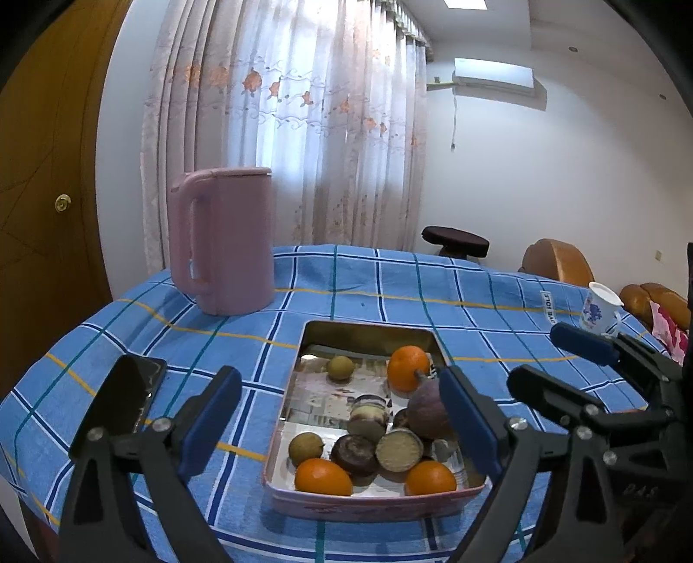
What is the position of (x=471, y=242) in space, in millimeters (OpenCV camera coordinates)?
(1072, -434, 1930)

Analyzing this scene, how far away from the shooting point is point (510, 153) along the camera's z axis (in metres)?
1.858

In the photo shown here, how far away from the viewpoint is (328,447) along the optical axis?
7.69 inches

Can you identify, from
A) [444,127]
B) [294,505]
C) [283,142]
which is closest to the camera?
[294,505]

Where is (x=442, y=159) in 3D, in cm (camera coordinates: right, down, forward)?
(103.5, -137.1, 224.9)

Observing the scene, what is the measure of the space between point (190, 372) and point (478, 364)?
13.82 inches

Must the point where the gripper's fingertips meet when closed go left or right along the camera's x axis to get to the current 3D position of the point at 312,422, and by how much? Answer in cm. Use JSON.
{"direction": "left", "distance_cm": 2.3}

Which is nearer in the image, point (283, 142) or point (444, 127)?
point (283, 142)

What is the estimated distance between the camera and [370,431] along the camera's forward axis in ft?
0.615

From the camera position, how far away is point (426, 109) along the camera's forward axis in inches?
78.17

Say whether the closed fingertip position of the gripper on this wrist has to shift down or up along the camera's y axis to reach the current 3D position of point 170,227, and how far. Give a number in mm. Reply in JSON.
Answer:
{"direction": "up", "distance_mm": 118}

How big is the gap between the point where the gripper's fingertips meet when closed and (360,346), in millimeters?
184

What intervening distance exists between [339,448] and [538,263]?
6.249 ft

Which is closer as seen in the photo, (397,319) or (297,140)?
(397,319)

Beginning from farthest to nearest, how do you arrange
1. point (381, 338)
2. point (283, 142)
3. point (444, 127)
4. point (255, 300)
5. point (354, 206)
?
point (444, 127) > point (354, 206) > point (283, 142) > point (255, 300) > point (381, 338)

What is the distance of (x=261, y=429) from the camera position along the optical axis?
20.5 centimetres

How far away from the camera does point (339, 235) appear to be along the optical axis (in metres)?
1.515

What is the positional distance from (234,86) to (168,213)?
0.917m

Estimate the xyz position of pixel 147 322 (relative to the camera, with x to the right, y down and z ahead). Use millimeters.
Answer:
(-269, 37, 300)

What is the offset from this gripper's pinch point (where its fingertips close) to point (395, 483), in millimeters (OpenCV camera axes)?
(44, 113, 36)

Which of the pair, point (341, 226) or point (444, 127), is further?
point (444, 127)

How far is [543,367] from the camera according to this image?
0.970 ft

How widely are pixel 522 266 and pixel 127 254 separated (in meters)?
2.615

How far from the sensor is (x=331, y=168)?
4.484 ft

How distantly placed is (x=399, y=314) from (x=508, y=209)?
2.426 m

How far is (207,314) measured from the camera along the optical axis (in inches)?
14.52

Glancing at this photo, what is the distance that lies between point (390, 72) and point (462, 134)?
1.020 metres
